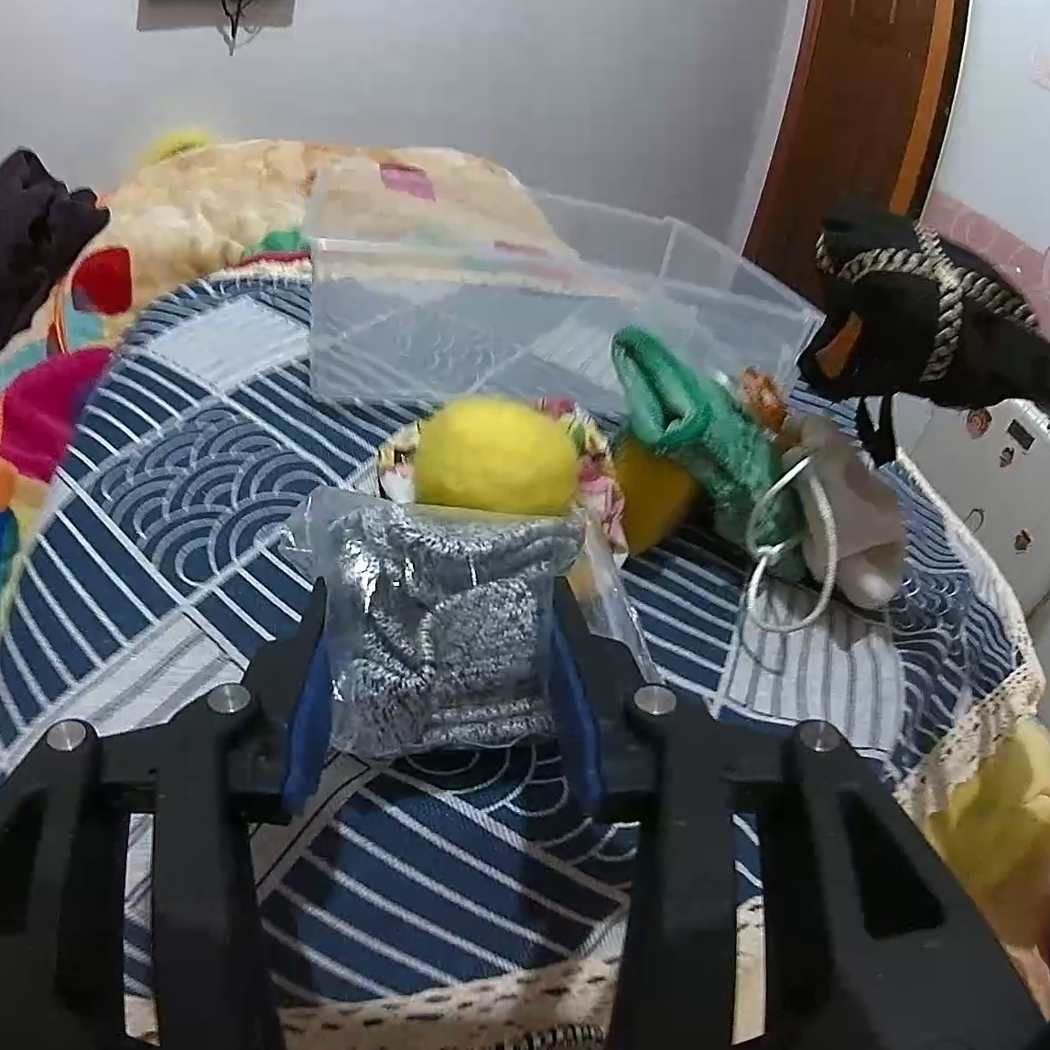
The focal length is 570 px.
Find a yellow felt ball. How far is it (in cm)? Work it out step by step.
Location: (487, 452)
Edges: (418, 446), (577, 464)
Size in the image = sqrt((577 - 418)^2 + (464 - 446)^2) = 160 px
True size: about 4.7 cm
Distance from the camera = focal length * true size / size in the image = 570 * 4.7 / 160 = 16.7 cm
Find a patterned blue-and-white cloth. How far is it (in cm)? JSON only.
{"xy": [431, 870], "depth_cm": 10.3}
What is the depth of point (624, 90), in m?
1.561
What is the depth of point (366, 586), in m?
0.128
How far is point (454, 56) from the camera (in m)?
1.336
